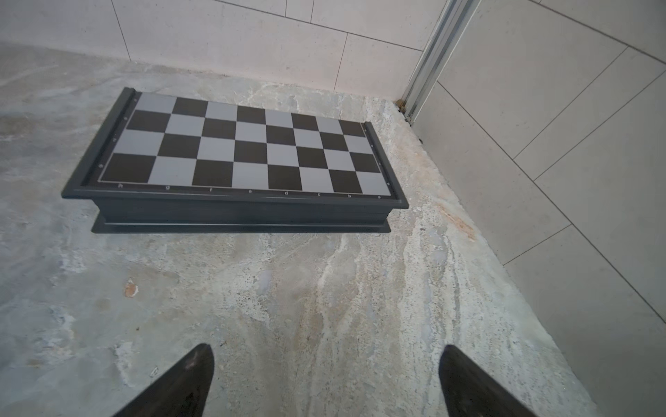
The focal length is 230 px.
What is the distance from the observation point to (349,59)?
0.41 meters

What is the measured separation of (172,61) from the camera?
34.6 cm

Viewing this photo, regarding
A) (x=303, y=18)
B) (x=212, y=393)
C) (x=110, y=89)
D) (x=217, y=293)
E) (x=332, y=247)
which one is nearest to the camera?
(x=212, y=393)

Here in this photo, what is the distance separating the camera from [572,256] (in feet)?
0.84

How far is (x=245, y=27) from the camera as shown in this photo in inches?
13.63

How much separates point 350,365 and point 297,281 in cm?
6.7

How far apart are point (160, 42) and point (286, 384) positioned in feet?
1.40

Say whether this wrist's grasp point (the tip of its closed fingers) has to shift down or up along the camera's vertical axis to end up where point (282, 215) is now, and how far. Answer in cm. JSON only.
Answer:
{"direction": "up", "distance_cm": 5.0}

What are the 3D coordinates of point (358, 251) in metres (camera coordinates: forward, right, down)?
(0.221, 0.031, 0.032)

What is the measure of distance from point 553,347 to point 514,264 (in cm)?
12.0

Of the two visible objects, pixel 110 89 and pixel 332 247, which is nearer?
pixel 332 247

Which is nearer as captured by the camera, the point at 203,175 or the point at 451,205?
the point at 203,175

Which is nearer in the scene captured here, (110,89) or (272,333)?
(272,333)

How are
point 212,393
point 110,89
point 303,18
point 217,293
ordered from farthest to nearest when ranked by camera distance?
1. point 303,18
2. point 110,89
3. point 217,293
4. point 212,393

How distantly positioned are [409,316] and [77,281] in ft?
0.79

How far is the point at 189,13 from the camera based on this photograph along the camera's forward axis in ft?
1.04

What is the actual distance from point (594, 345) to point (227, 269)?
0.37 meters

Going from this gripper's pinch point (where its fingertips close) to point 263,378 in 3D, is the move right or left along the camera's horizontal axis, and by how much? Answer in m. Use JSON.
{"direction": "left", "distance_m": 0.040}

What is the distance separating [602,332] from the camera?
0.23 m

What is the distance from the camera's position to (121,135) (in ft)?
0.60

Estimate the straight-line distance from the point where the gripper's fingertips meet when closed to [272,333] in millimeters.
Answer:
81

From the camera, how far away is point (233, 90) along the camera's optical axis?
1.076 feet

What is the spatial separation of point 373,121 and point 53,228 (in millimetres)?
379

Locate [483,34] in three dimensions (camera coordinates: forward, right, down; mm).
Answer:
(344, 232, -248)

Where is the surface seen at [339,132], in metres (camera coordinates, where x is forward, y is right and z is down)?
(0.255, 0.014, -0.083)

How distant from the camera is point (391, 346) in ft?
0.58

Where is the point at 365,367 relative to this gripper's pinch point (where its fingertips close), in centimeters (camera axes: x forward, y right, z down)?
(6.8, 2.7, 4.8)
